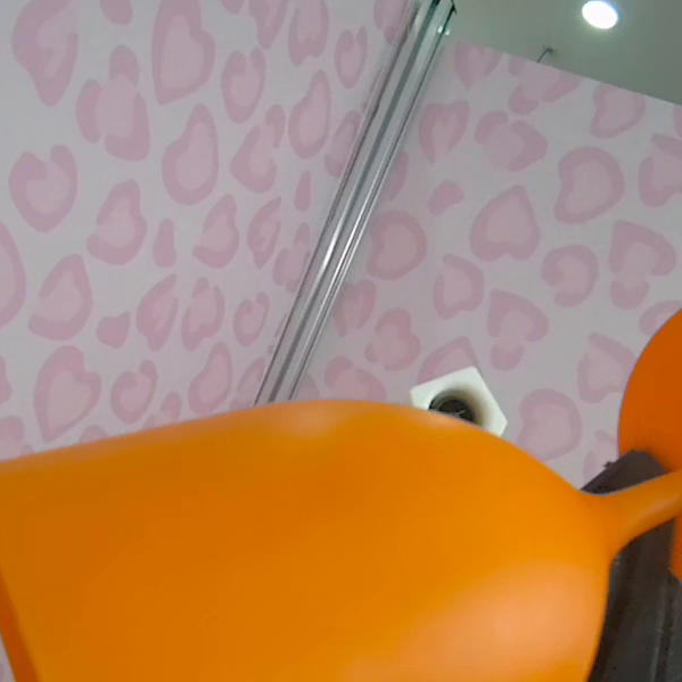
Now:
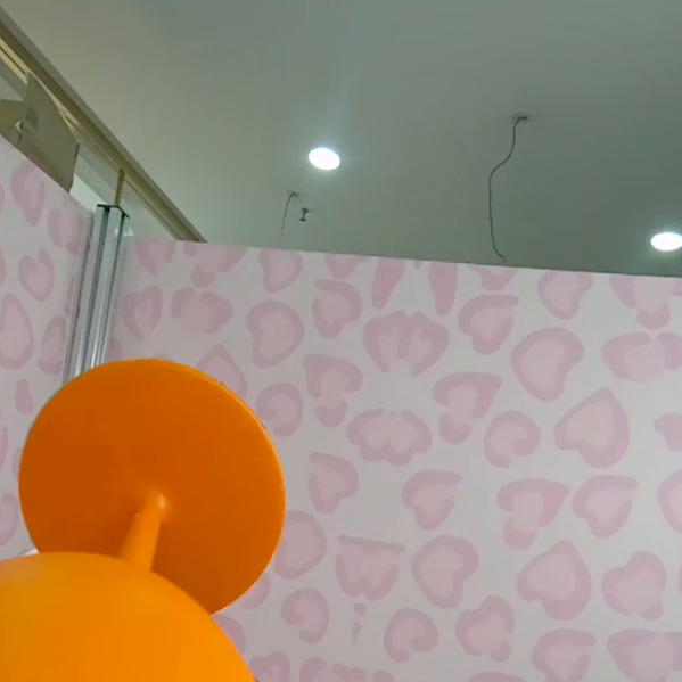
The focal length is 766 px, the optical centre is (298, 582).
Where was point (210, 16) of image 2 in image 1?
out of view
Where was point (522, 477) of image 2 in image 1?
out of view
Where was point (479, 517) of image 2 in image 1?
out of view
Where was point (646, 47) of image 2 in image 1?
out of view
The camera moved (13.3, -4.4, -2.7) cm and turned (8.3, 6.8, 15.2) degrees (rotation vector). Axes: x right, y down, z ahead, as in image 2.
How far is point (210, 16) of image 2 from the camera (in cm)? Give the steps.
Match in image 1: out of view, so can't triangulate
Estimated depth: about 219.6 cm
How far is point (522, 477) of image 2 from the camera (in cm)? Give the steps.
Match in image 1: out of view, so can't triangulate
Estimated depth: about 81.1 cm
